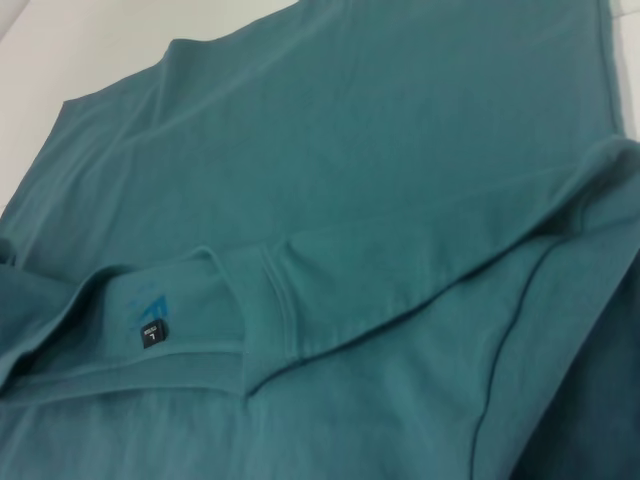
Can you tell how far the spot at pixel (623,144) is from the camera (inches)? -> 10.3
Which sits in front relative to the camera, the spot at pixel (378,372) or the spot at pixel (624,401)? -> spot at pixel (624,401)
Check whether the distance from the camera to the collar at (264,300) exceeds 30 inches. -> no
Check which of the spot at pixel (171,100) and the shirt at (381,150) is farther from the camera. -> spot at pixel (171,100)
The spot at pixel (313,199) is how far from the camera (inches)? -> 13.9
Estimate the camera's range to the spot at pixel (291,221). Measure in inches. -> 13.7
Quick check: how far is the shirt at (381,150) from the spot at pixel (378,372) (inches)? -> 5.6
